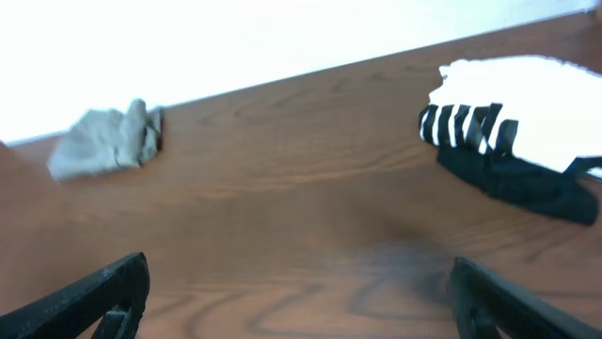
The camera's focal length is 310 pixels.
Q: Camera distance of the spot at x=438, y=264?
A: 39.9 centimeters.
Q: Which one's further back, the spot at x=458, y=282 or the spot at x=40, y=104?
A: The spot at x=40, y=104.
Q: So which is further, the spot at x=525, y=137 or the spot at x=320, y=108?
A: The spot at x=320, y=108.
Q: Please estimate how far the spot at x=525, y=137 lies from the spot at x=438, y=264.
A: 18.9 centimeters.
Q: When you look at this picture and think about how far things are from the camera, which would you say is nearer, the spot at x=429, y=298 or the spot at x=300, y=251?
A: The spot at x=429, y=298.
